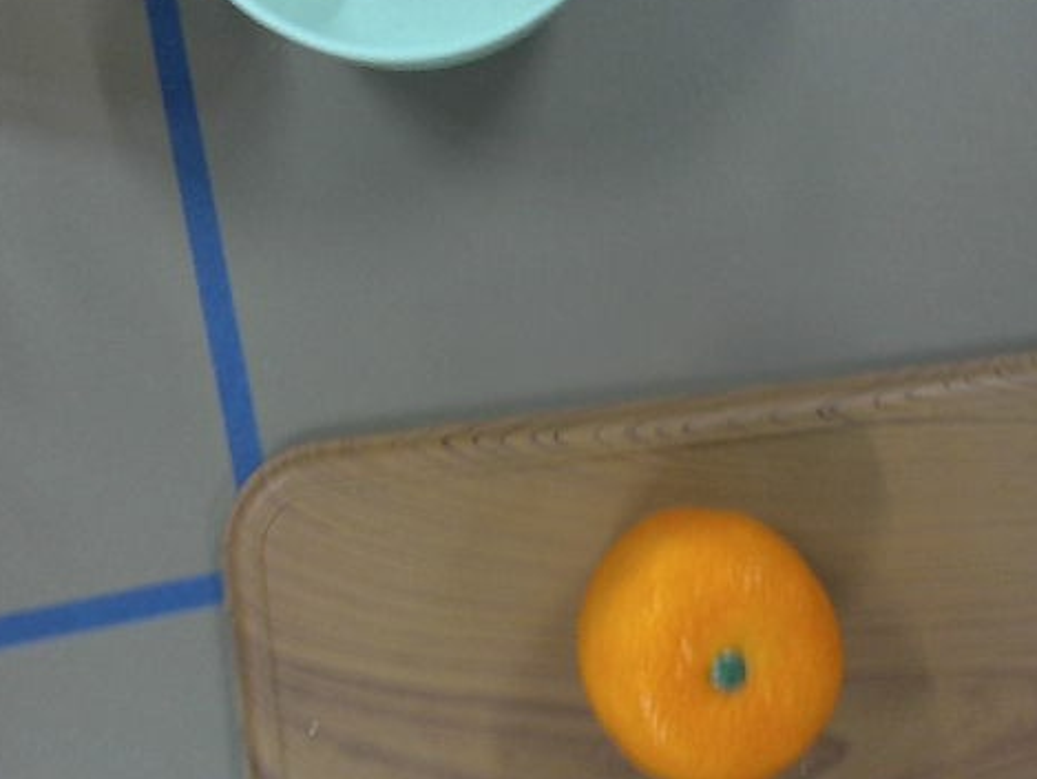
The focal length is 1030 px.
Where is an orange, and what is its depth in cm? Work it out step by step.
Position in the image: (710, 631)
Edges: (623, 537), (792, 762)
Apparent size = √((792 − 623)² + (762 − 537)²) = 281 px
True size ≈ 7.1 cm
Distance = focal length × true size / apparent size = 1030 × 7.1 / 281 = 26.0 cm
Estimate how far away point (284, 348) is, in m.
0.33
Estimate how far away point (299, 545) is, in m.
0.31
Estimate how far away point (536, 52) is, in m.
0.33
